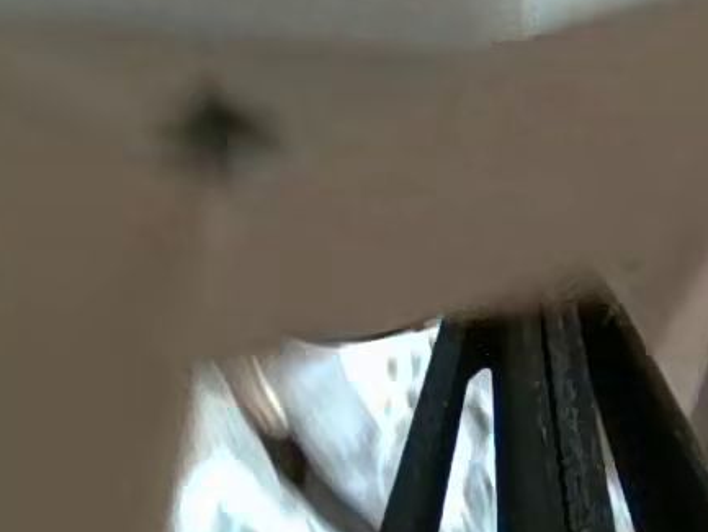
distance from camera to the surface at <357, 246>?
It's about 155 mm away.
Now find how far the surface at <131, 292> is from the surface at <357, 246>.
They're about 43 mm apart.
what depth is the surface at <15, 66> at
The depth is 188 mm.
What's the spatial distance between the surface at <53, 313> and the surface at <15, 66>?
Best guess: 43 mm.
Along the viewing direction, how far away is the surface at <53, 313>?
185 mm, roughly.
Where along the depth axis is the surface at <129, 320>, counting from the camera?
178 mm, roughly.
